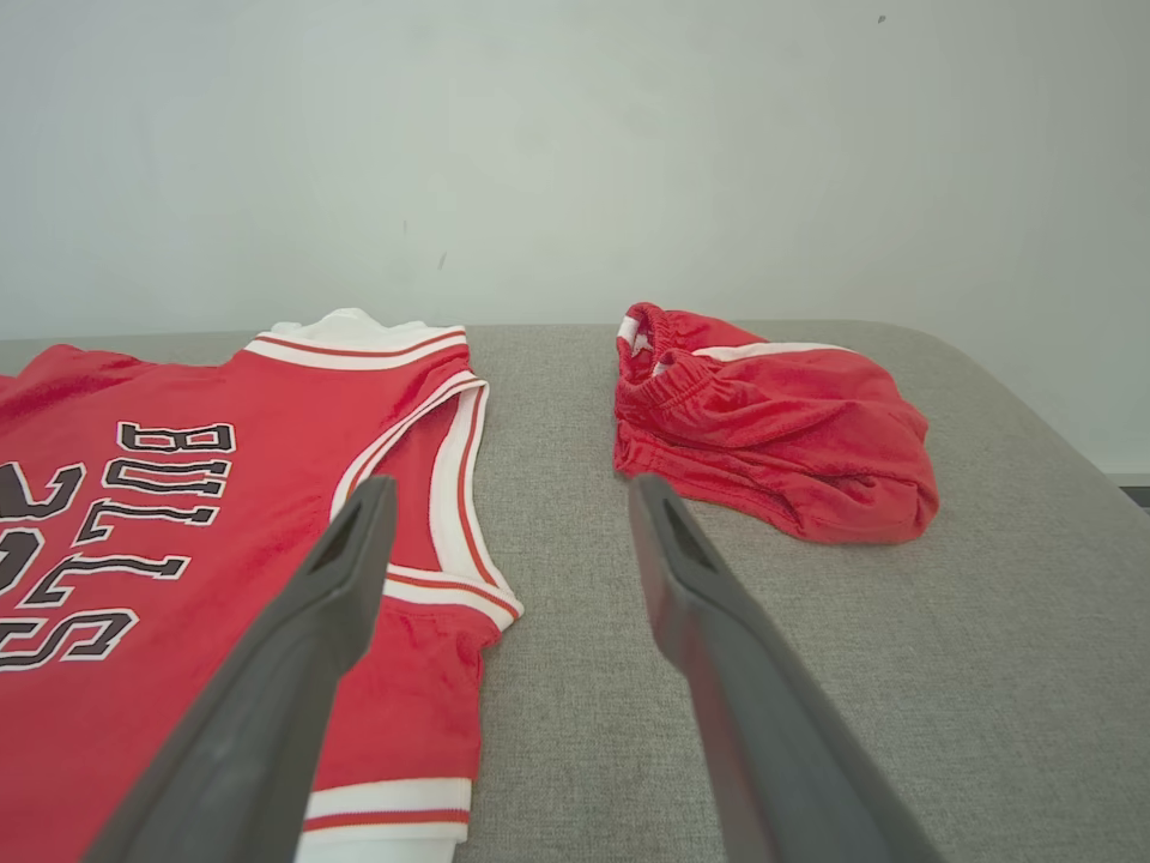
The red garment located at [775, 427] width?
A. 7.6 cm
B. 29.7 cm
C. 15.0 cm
C.
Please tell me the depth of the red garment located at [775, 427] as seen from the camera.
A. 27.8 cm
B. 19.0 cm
A.
